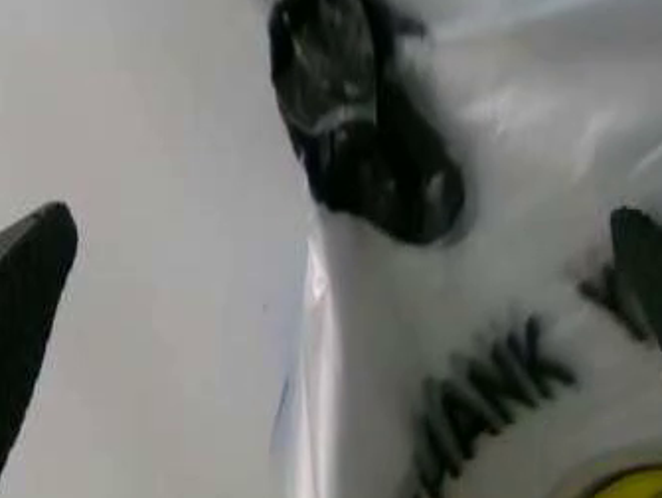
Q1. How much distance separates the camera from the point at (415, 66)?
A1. 28.9 centimeters.

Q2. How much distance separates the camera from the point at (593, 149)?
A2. 26.2 centimeters.

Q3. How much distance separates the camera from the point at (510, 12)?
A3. 26.5 centimeters.

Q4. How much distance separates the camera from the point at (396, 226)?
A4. 33.2 centimeters.

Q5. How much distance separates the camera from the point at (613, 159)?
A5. 25.9 centimeters.

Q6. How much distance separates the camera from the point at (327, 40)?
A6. 30.0 centimeters.

